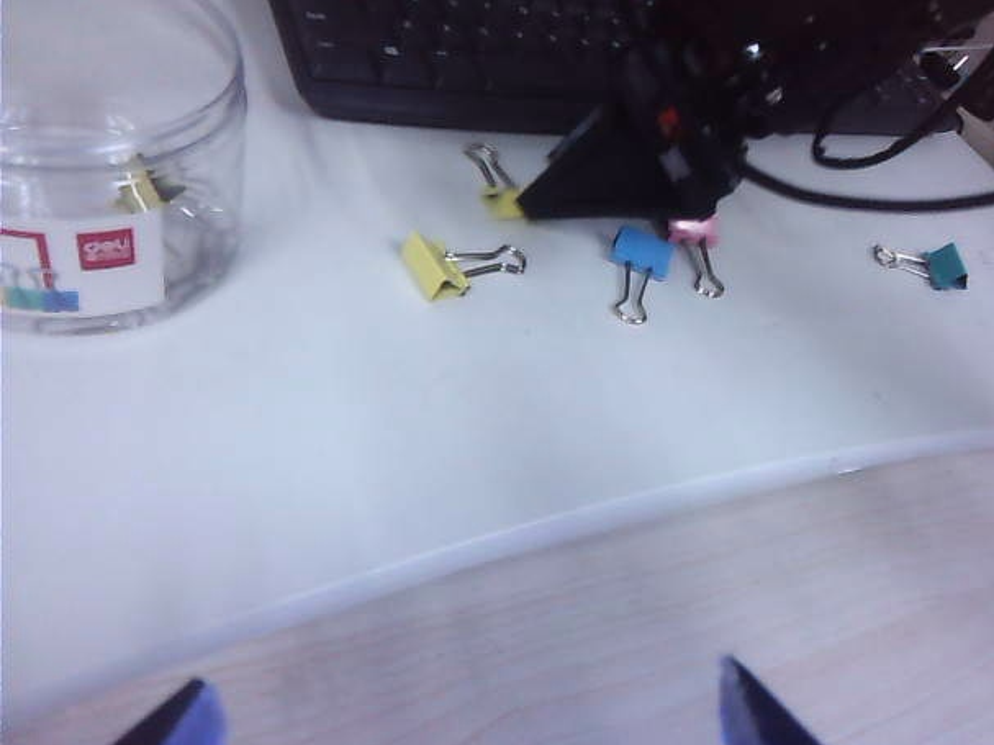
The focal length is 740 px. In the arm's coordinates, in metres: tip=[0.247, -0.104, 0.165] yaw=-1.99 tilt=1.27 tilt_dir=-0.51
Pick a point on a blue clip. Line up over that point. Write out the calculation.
Blue clip: pixel (639, 251)
Spot straight below the gripper: below the picture
Gap right in the picture ≈ 0.077 m
Gap up in the picture ≈ 0.227 m
Picture right, in the arm's axes = (cos(yaw), sin(yaw)) = (cos(-1.99), sin(-1.99)) = (-0.407, -0.913)
Picture up, in the arm's axes = (-sin(yaw), cos(yaw)) = (0.913, -0.407)
Move = gap right * picture right + gap up * picture up = 0.077 * (-0.407, -0.913) + 0.227 * (0.913, -0.407) = (0.176, -0.163) m
Goal = tip + move = (0.247, -0.104) + (0.176, -0.163) = (0.423, -0.267) m
Length of the move = sqrt(0.176^2 + (-0.163)^2) = 0.240 m
Lined up already (within 0.02 m)? 0.240 >= 0.02, so no
